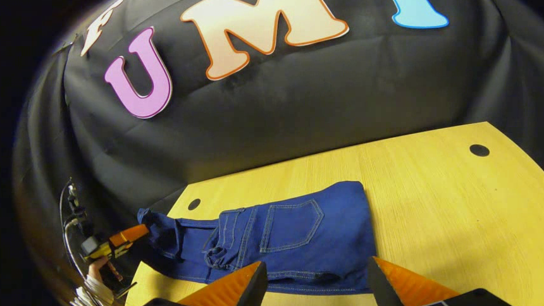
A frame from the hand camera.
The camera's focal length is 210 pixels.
estimated depth of the jeans at pixel x=290, y=239 (centimeters): 34.5
depth to the table at pixel x=479, y=223 (centimeters): 18.9
distance from camera to pixel x=377, y=206 (centimeters): 35.4
depth at pixel x=400, y=159 (centimeters): 44.4
which farther pixel x=465, y=208 or pixel x=238, y=286: pixel x=465, y=208
